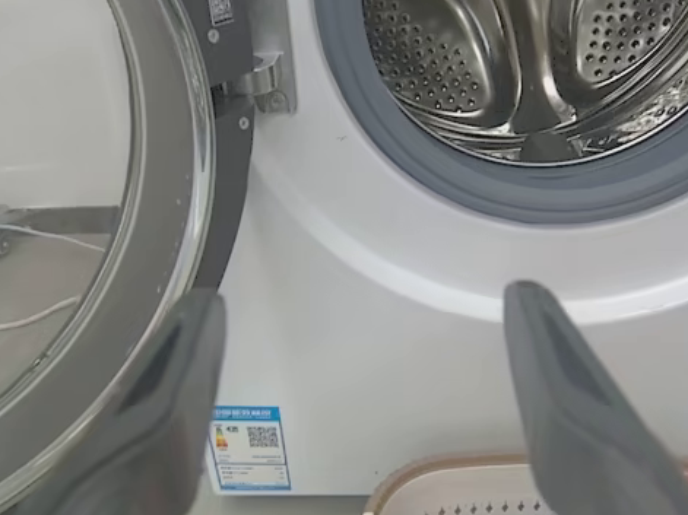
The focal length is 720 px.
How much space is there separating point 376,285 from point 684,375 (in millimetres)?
267

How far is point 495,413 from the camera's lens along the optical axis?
0.608 meters

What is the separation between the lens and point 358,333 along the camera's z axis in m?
0.574

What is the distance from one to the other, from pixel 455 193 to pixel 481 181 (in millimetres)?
21

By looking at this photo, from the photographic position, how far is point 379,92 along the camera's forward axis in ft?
1.613

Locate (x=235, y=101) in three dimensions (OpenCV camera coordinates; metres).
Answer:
(-0.067, -0.096, 0.448)

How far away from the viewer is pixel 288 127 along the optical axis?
50.9cm

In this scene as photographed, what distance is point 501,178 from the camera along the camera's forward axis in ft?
1.726

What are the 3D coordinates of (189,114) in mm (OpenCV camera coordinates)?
(-80, -73, 374)

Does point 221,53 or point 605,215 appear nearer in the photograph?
point 221,53

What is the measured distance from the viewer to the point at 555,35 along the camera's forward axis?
31.38 inches

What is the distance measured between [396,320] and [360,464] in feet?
0.556

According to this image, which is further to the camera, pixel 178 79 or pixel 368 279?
pixel 368 279

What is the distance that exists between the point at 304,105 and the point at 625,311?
0.291 m

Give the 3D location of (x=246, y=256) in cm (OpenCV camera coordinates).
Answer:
(-7.4, -0.1, 54.5)

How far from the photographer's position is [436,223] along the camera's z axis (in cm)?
53.7

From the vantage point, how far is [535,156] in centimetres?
53.9

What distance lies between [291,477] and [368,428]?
0.101 m

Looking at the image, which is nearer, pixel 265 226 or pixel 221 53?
pixel 221 53

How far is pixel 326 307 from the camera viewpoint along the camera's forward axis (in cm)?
56.3

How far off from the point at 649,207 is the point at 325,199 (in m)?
0.241
